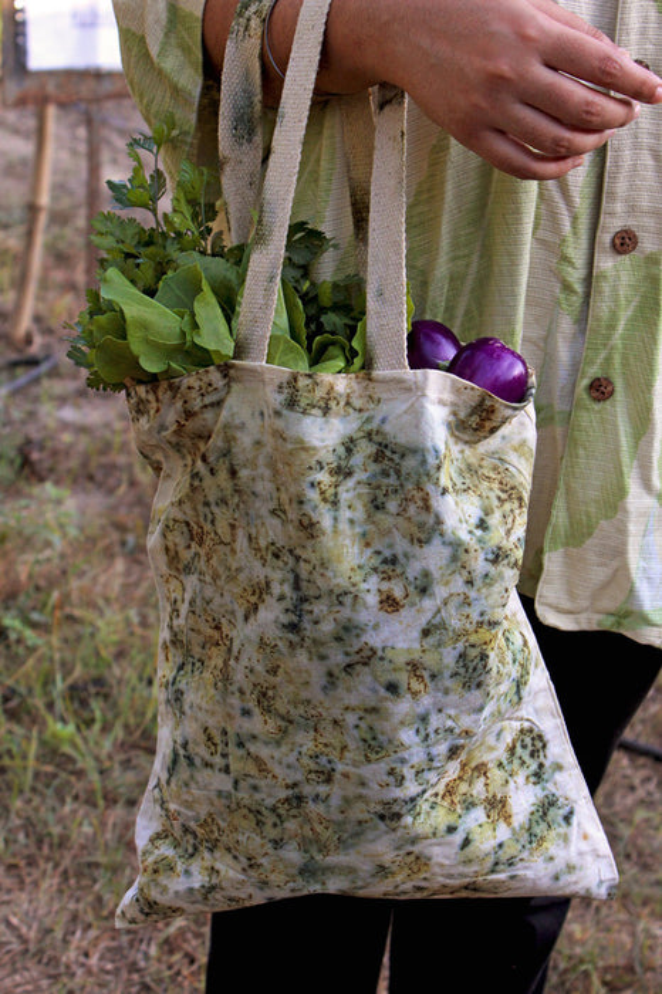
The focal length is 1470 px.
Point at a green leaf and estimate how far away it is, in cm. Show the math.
Position in the image: (198, 306)
Opposite edges: (175, 271), (229, 357)
Size in pixels = sqrt((229 - 175)**2 + (357 - 271)**2) = 102 px
Physical size ~ 7.0 cm
Depth = focal length * physical size / size in pixels = 1470 * 7.0 / 102 = 100.9 cm
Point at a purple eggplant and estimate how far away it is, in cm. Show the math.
Position in the image: (492, 368)
Opposite edges: (458, 350), (526, 385)
Size in pixels = sqrt((526 - 458)**2 + (385 - 350)**2) = 76 px
Physical size ~ 5.4 cm
Depth = focal length * physical size / size in pixels = 1470 * 5.4 / 76 = 104.4 cm
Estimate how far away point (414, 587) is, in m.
1.020
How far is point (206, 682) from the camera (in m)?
1.111
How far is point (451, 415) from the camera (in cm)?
101.6
